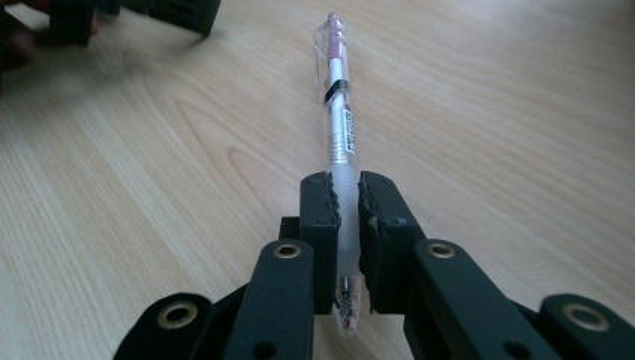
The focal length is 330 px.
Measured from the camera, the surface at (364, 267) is 8 cm away.
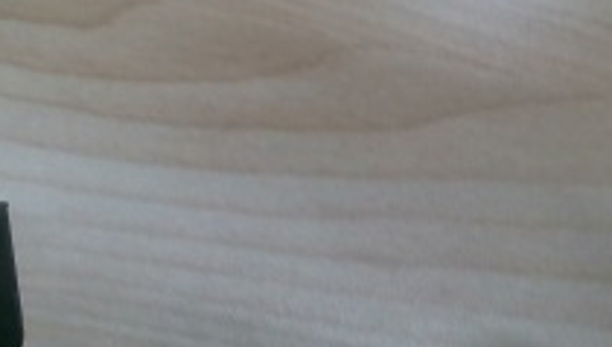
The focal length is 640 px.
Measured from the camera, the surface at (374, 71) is 15 cm away.
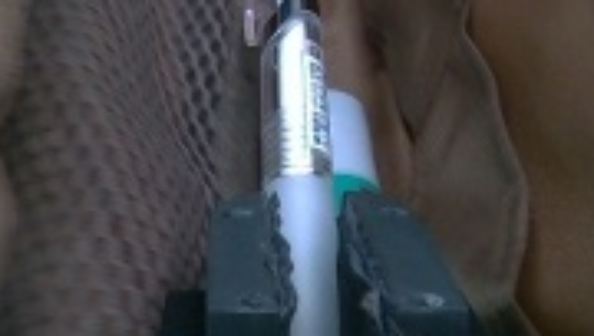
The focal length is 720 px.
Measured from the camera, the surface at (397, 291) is 8 cm away.
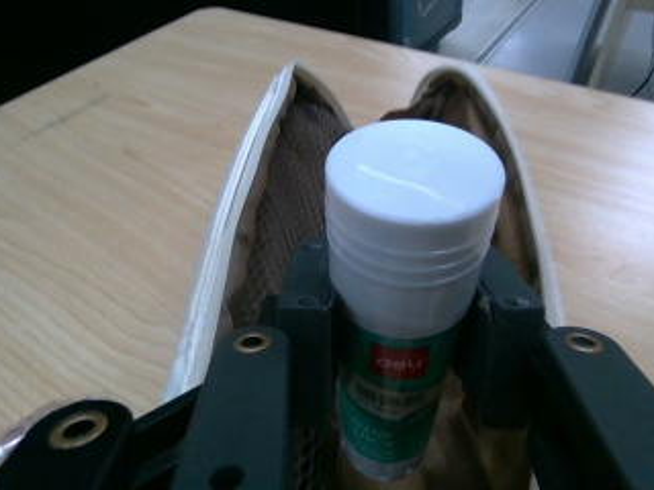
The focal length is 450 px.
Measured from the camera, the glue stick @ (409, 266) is 7 cm away.
